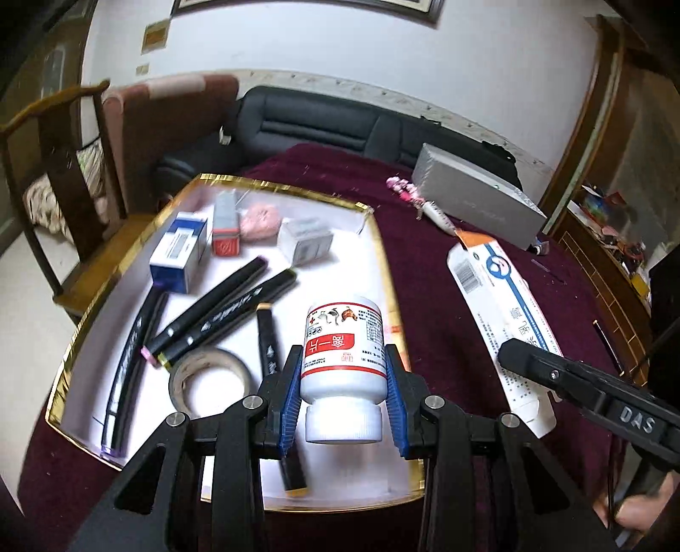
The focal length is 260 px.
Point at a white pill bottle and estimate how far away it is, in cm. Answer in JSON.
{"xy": [343, 378], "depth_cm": 8.8}
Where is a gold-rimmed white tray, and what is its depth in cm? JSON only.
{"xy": [345, 476], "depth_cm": 13.7}
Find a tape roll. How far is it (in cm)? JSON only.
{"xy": [204, 357], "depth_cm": 15.3}
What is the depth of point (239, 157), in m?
1.200
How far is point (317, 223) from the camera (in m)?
0.267
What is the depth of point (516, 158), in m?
1.348
